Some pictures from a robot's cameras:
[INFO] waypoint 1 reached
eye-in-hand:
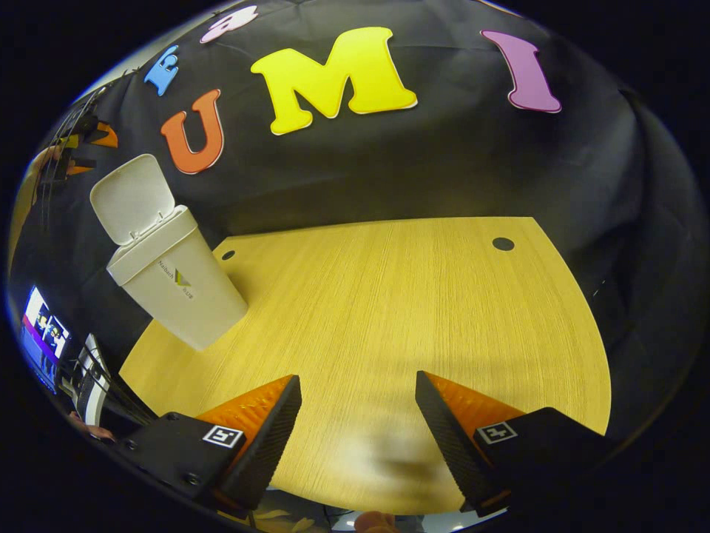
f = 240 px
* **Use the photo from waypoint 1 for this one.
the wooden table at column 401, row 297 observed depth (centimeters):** 42.5
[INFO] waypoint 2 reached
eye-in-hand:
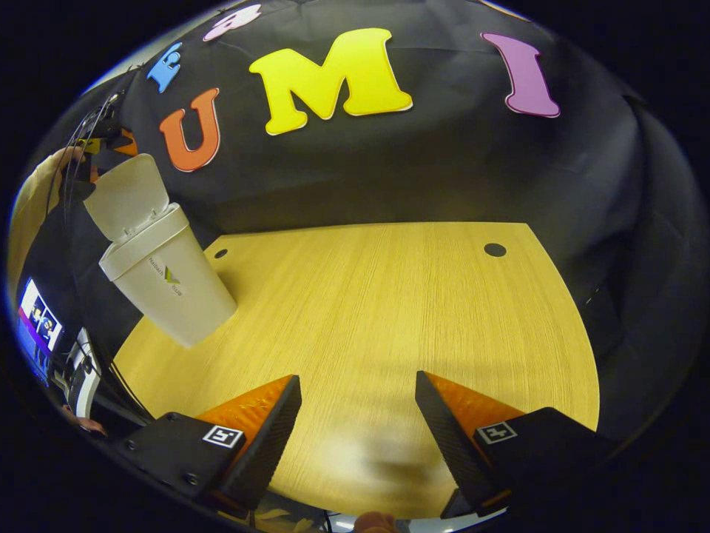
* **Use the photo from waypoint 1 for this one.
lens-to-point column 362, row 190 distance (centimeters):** 57.7
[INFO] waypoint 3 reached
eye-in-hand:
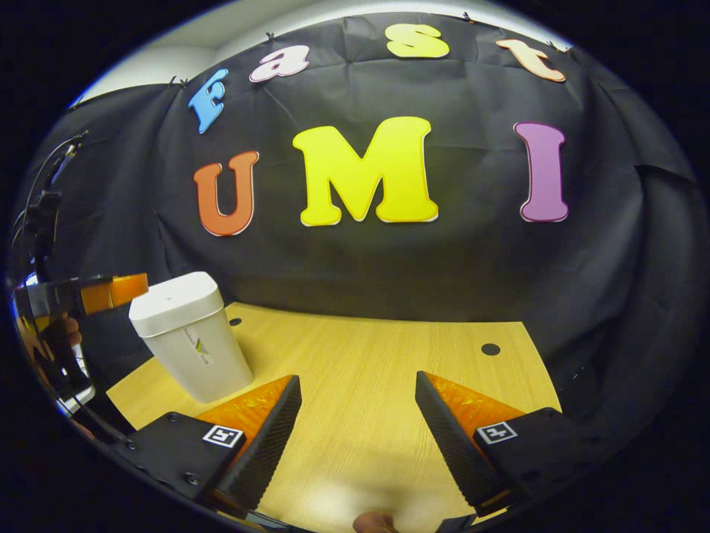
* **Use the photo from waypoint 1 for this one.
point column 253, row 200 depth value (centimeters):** 65.1
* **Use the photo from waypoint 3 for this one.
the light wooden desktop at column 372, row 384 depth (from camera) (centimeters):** 45.1
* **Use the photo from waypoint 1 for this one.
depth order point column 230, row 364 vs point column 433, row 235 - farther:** point column 433, row 235
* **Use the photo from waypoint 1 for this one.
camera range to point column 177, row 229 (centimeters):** 30.9
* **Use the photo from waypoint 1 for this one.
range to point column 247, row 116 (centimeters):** 45.3
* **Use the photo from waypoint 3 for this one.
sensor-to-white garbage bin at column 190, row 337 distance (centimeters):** 33.9
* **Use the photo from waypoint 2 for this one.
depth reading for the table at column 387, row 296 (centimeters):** 43.4
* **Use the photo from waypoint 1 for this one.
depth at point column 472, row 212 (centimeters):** 55.7
